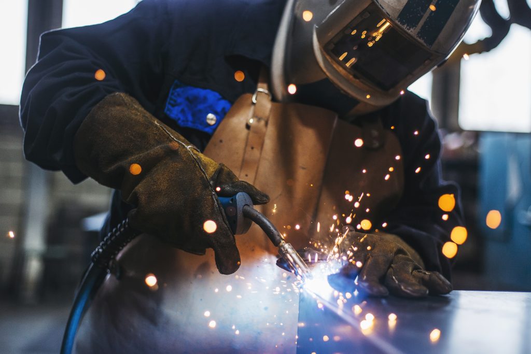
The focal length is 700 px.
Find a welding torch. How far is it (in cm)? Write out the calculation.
Location: (244, 221)
Edge pixels: (219, 197), (309, 273)
Size in pixels = √((309 − 219)² + (273 − 197)²) = 118 px
Actual size ≈ 16.4 cm
Depth = focal length × actual size ÷ size in pixels = 700 × 16.4 ÷ 118 = 97.3 cm
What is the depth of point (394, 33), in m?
1.090
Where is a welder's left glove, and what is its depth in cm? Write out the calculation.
Location: (384, 267)
Edge pixels: (339, 256), (451, 285)
Size in pixels = √((451 − 339)² + (285 − 256)²) = 116 px
Actual size ≈ 17.2 cm
Depth = focal length × actual size ÷ size in pixels = 700 × 17.2 ÷ 116 = 103.8 cm
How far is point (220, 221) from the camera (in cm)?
96.1
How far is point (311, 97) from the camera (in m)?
1.231
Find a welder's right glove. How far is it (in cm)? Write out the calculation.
Location: (161, 179)
Edge pixels: (88, 115), (239, 258)
Size in pixels = √((239 − 88)² + (258 − 115)²) = 208 px
Actual size ≈ 29.7 cm
Depth = focal length × actual size ÷ size in pixels = 700 × 29.7 ÷ 208 = 100.0 cm
